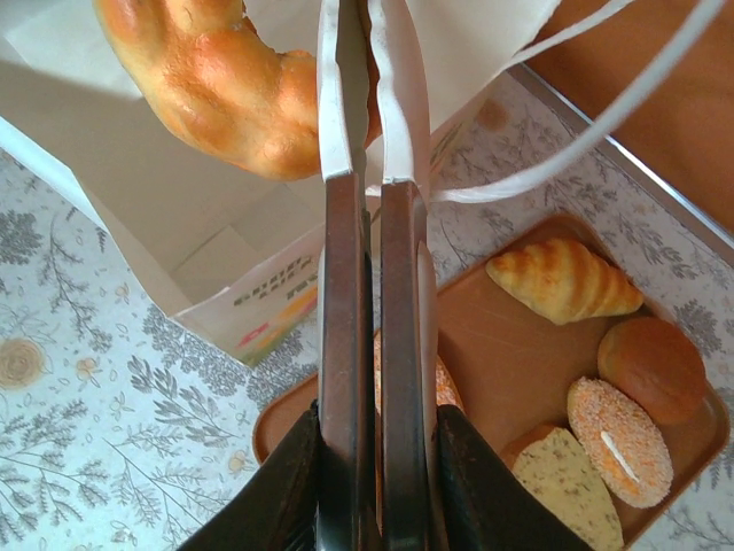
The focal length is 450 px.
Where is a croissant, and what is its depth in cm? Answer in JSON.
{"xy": [554, 276], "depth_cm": 39.0}
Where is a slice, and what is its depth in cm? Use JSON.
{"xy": [548, 462], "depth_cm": 36.6}
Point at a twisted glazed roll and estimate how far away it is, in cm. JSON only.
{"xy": [235, 98], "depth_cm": 12.2}
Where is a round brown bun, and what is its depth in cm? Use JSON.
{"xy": [648, 358], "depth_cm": 38.3}
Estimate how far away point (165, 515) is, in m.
0.339
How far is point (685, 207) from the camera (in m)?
0.496
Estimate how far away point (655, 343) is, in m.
0.389
